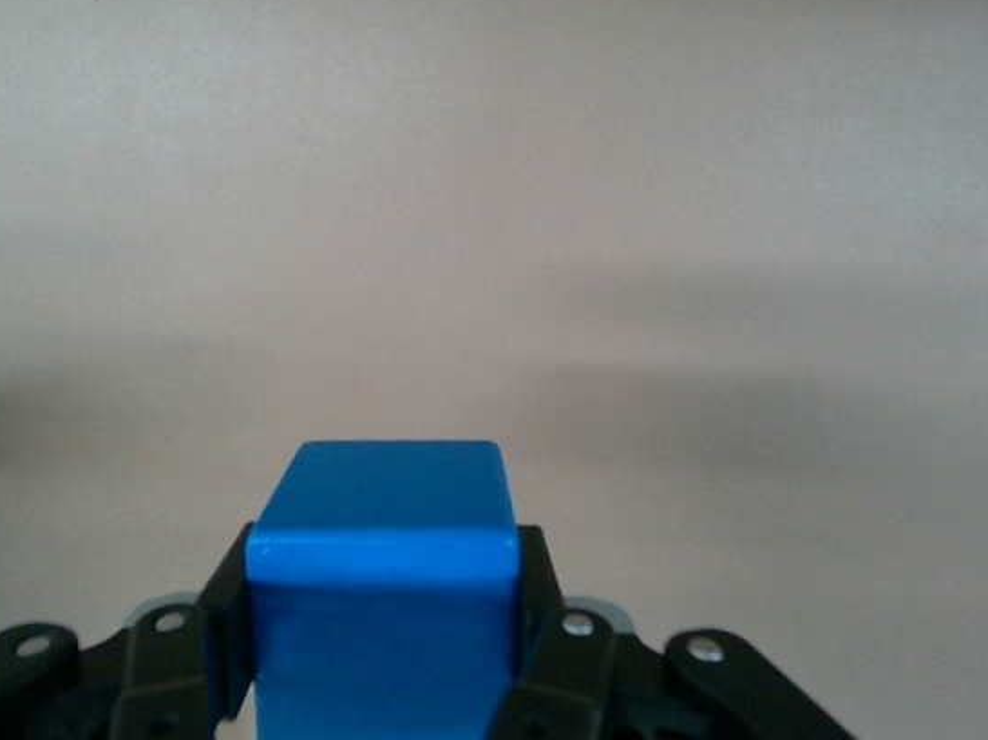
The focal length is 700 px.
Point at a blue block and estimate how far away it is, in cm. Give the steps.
Location: (380, 545)
Edges: (250, 590), (516, 590)
Size in pixels = 516 - 250 = 266 px
Actual size ~ 4.9 cm
Depth = focal length * actual size / size in pixels = 700 * 4.9 / 266 = 12.9 cm
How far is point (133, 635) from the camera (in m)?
0.112
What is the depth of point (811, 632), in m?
0.457
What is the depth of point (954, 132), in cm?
39.1
